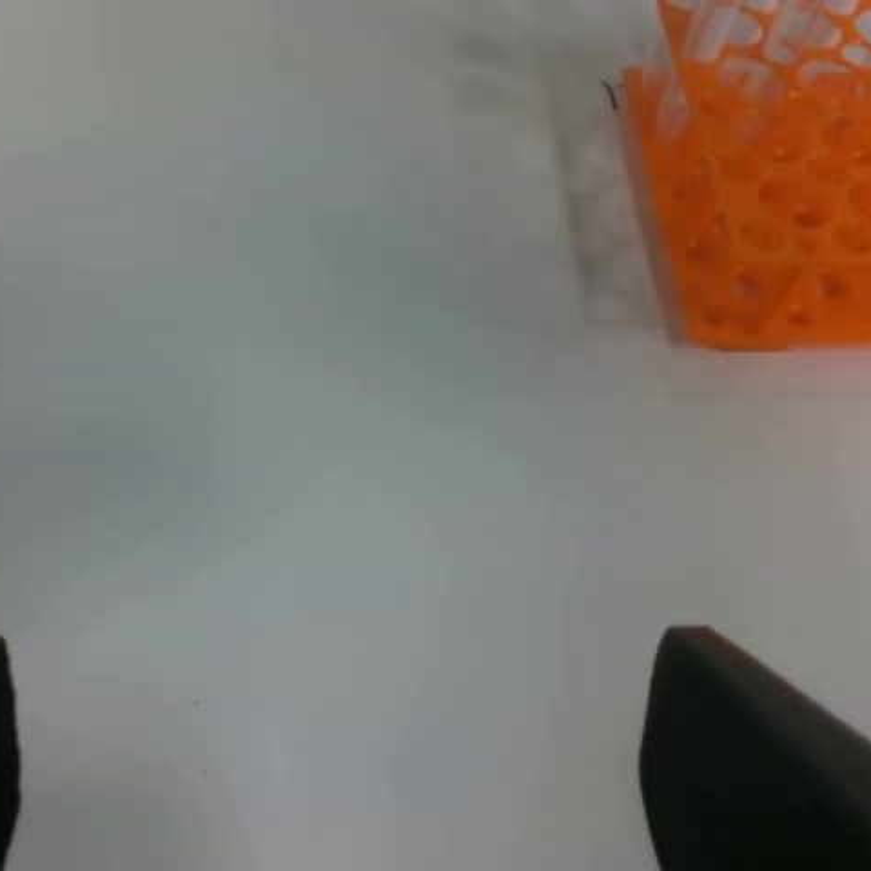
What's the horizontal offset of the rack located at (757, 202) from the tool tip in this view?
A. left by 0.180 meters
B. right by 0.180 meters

B

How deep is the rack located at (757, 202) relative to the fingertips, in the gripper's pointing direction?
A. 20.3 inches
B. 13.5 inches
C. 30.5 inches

B

